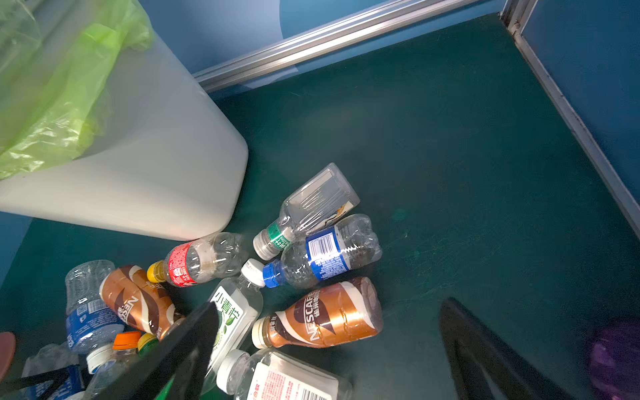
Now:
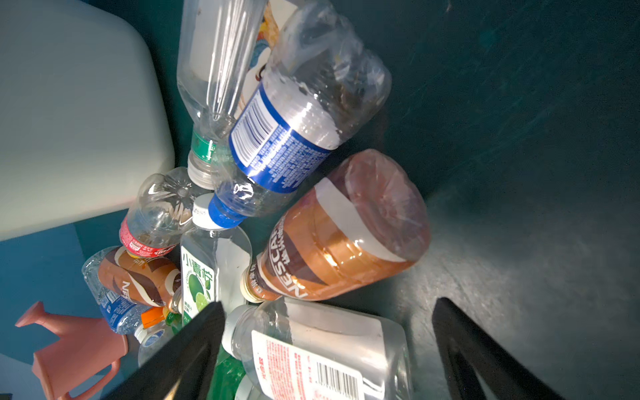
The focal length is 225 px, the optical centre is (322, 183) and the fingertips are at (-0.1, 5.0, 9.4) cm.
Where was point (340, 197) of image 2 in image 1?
[356, 291]
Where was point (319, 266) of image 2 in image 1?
[336, 322]
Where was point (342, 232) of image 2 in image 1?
[355, 307]
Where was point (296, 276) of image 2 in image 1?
[319, 325]
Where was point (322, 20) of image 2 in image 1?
[366, 223]
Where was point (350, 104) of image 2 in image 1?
[367, 257]
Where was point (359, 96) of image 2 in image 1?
[371, 256]
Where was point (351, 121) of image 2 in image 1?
[364, 263]
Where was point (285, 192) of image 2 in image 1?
[319, 280]
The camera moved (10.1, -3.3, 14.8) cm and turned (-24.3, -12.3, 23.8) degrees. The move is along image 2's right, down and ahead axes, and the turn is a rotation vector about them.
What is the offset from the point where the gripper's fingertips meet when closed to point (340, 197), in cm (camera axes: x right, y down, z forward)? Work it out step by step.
In image 1: (356, 291)
Lens distortion: small
With the camera's turn undone = (356, 291) rotated by (24.3, 12.3, -23.8) degrees = (423, 162)
Parallax in x = 423 − 340 = 83 px
Pixels from centre = 423 − 322 = 101 px
Depth = (focal length × move right − pixels from centre × move ahead) ÷ parallax = (225 × 10.1 − 101 × 14.8) ÷ 83 = (2272.5 − 1494.8) ÷ 83 = 777.7 ÷ 83 = 9.4 cm
Right of the camera = (x − centre x) × depth ÷ focal length = (340 − 322) × 9.4 ÷ 225 = 0.8 cm
Down from the camera = (y − centre y) × depth ÷ focal length = (197 − 183) × 9.4 ÷ 225 = 0.6 cm
Offset = (right, down, depth) − fingertips = (0.8, 0.6, 9.4) − (-0.1, 5.0, 9.4) = (0.9, -4.4, 0.0) cm
Between the fingers? no
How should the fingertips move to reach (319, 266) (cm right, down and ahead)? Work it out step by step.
In image 1: (336, 322)
Lens distortion: small
With the camera's turn undone = (336, 322) rotated by (24.3, 12.3, -23.8) degrees = (412, 194)
Parallax in x = 412 − 319 = 93 px
Pixels from centre = 412 − 322 = 90 px
Depth = (focal length × move right − pixels from centre × move ahead) ÷ parallax = (225 × 10.1 − 90 × 14.8) ÷ 93 = (2272.5 − 1332) ÷ 93 = 940.5 ÷ 93 = 10.1 cm
Right of the camera ≈ -0.1 cm
Down from the camera ≈ 3.5 cm
Offset = (right, down, depth) − fingertips = (-0.1, 3.5, 10.1) − (-0.1, 5.0, 9.4) = (0.0, -1.5, 0.7) cm
Between the fingers? maybe
